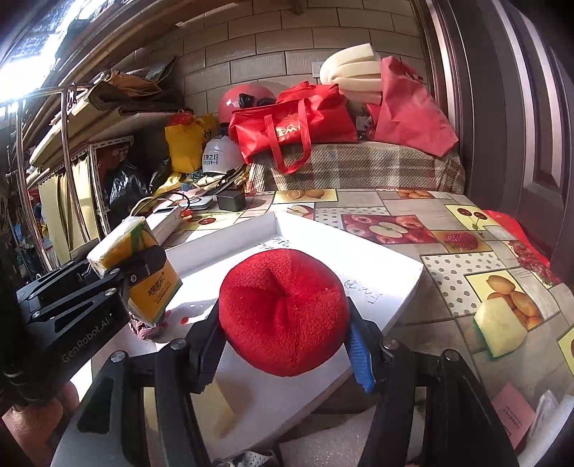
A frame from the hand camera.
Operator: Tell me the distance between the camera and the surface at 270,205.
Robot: 0.525 m.
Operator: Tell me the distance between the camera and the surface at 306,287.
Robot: 0.099 m.
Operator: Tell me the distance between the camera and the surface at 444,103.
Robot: 0.550 m.
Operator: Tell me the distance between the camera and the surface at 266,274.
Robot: 0.102 m.
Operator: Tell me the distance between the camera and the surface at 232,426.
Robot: 0.112 m.
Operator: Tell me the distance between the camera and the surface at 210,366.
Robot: 0.072 m.
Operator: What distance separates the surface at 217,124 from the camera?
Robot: 0.894 m.
